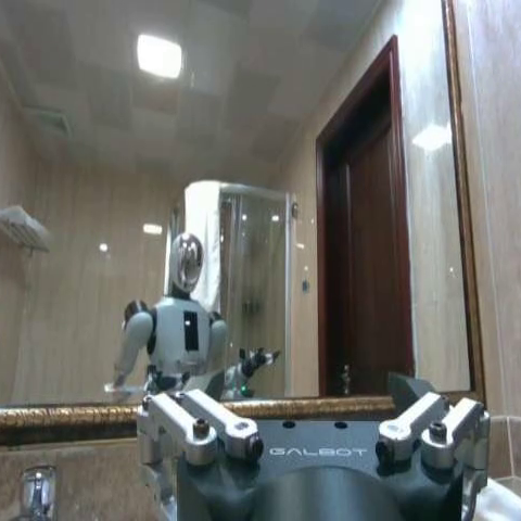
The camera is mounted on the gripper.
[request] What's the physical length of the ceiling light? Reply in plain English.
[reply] Around 11 cm, longest side.
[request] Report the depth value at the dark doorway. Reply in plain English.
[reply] Estimated at 166 cm.
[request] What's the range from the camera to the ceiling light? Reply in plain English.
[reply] About 86 cm from the camera.
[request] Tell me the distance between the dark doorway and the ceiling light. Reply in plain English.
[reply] That's roughly 110 cm.
